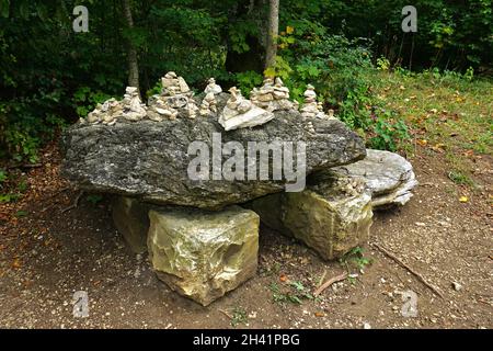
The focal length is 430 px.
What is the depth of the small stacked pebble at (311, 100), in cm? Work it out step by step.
Endpoints: (312, 84), (305, 115)
True span ≈ 30.0 cm
Span in the image = √((312 − 305)² + (115 − 84)²) = 32 px
Depth = focal length × true span / span in the image = 430 × 30.0 / 32 = 403.1 cm
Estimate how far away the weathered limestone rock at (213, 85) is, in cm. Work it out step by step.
Endpoints: (203, 91), (222, 91)
True span ≈ 17.8 cm
Span in the image = 222 − 203 = 19 px
Depth = focal length × true span / span in the image = 430 × 17.8 / 19 = 402.8 cm
